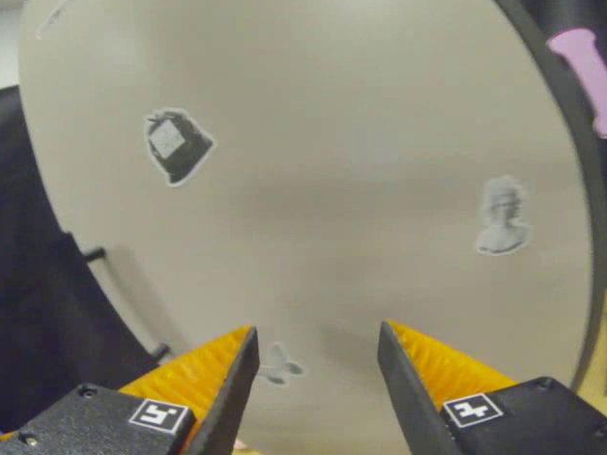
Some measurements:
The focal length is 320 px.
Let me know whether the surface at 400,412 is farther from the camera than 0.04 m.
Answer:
yes
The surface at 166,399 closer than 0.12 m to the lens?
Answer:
yes
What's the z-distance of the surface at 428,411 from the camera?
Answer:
0.071 m
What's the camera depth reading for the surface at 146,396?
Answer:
0.078 m
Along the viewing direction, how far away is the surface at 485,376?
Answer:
0.084 m
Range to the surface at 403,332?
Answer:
0.126 m
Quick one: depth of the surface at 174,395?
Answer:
0.081 m
